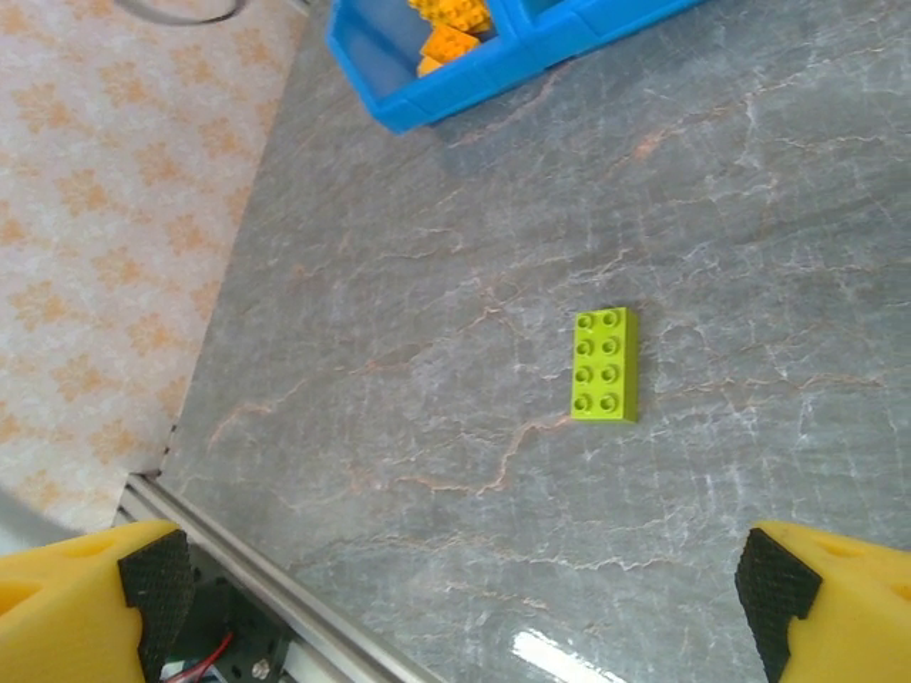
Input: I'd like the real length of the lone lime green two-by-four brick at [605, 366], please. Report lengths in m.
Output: 0.06 m
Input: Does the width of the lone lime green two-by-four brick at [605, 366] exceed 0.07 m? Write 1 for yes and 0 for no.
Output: 0
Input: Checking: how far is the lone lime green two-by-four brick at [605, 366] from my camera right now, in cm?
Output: 31 cm
